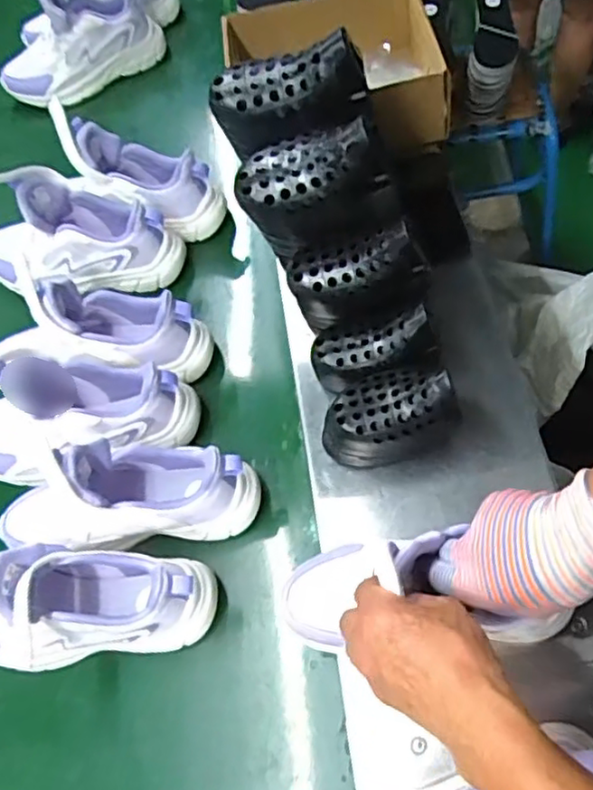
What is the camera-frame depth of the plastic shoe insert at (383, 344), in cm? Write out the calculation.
Opposite edges: (313, 369), (432, 328)
Real size across the view: about 12.6 cm
Size in pixels = sqrt((432 - 313)^2 + (369 - 328)^2) = 126 px
Focal length: about 640 px
Distance = focal length * real size / size in pixels = 640 * 12.6 / 126 = 64.0 cm
